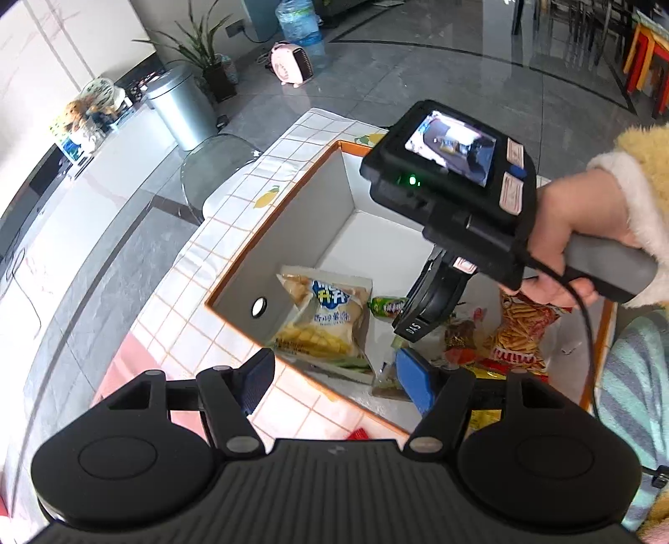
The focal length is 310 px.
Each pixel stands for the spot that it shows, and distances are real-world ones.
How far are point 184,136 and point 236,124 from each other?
27.4 centimetres

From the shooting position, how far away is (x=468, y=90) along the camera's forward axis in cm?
115.9

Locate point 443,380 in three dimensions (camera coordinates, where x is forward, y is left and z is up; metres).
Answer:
(0.096, -0.037, -0.034)

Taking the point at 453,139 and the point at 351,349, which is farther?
the point at 351,349

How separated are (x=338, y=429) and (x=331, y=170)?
26.1 centimetres

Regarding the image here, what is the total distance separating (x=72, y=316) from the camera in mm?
1025

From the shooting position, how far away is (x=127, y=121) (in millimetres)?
1133

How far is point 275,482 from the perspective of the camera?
4.9 cm

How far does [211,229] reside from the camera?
0.421m

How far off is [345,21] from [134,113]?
6.417 ft

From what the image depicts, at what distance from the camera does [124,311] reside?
0.959 meters

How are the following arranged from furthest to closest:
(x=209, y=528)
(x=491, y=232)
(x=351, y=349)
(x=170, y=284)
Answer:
(x=170, y=284) > (x=351, y=349) > (x=491, y=232) > (x=209, y=528)

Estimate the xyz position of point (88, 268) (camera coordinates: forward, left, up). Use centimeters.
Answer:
(113.9, 117.2, 5.2)

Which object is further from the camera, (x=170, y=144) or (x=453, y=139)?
(x=170, y=144)

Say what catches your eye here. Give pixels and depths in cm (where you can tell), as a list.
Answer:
- sleeve [635,184]
- counter [209,257]: 39.7 cm

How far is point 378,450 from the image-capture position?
59 mm

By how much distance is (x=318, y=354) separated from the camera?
0.824 ft
